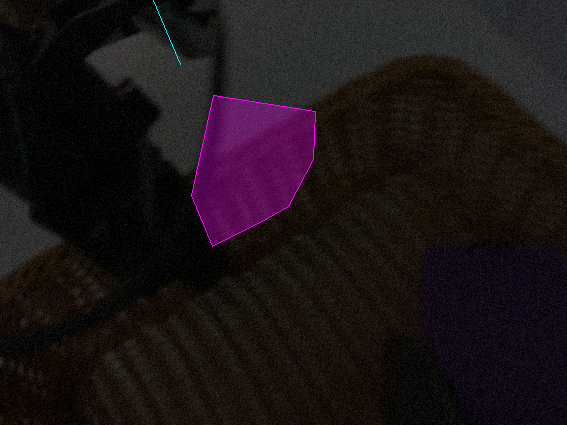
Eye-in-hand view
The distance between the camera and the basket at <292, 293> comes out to 41.9 cm.
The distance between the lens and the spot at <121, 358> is 40.2 cm.
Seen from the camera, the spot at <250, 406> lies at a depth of 37.7 cm.
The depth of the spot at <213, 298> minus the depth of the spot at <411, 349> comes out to 31.4 cm.
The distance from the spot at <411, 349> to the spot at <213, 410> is 29.9 cm.
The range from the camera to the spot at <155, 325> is 41.3 cm.
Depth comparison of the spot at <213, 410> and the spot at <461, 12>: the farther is the spot at <461, 12>.
